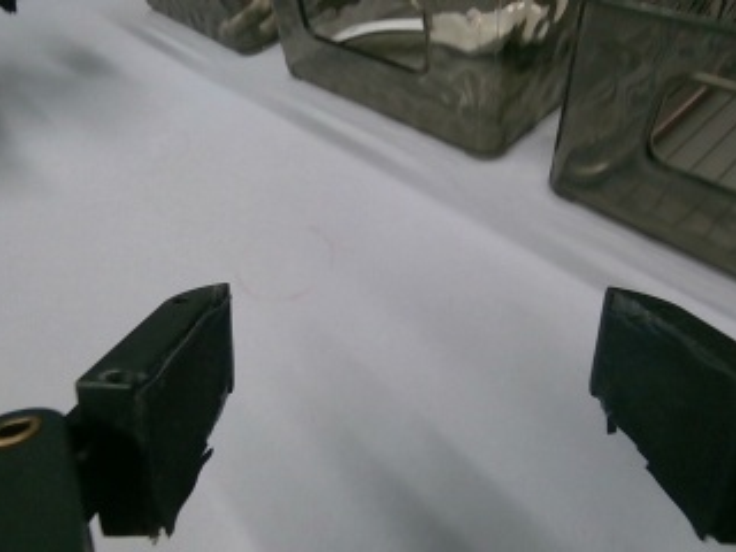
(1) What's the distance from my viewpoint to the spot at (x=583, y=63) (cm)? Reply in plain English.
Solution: The depth at the spot at (x=583, y=63) is 16.0 cm.
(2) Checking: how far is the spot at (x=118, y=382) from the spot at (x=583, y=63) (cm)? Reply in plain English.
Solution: A straight line from the spot at (x=118, y=382) to the spot at (x=583, y=63) would be 16.2 cm long.
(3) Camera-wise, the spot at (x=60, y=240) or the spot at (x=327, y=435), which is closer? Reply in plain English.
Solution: Measured from the camera, the closer of the spot at (x=60, y=240) and the spot at (x=327, y=435) is the spot at (x=327, y=435).
